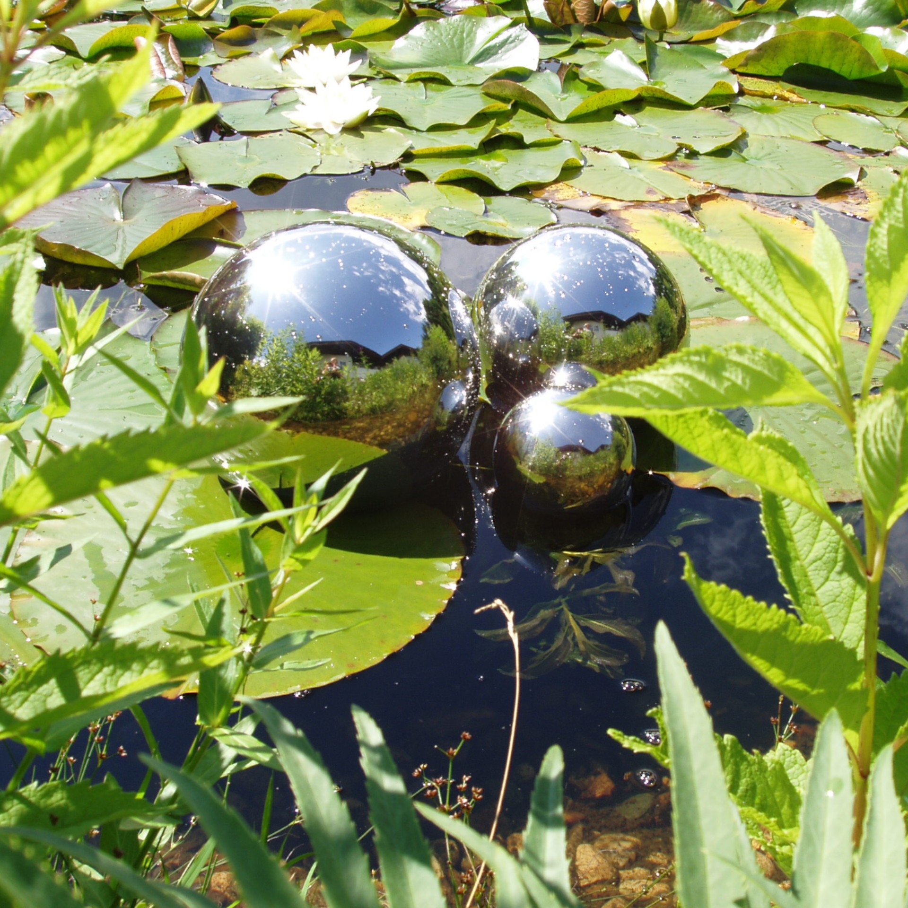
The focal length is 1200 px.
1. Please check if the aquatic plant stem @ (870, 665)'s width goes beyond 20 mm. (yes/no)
no
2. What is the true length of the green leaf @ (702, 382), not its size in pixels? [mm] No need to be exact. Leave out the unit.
121
